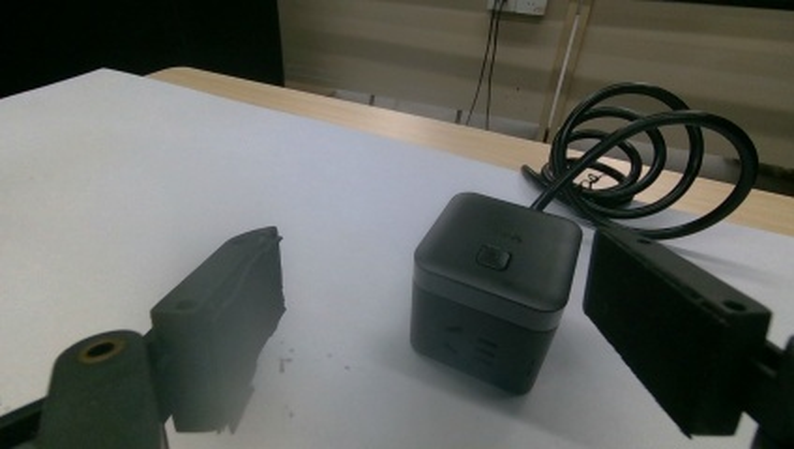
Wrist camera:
Can you tell whether the black cube power strip is broader than 4cm?
Yep.

Looking at this photo, what's the depth of the black cube power strip?
14.9cm.

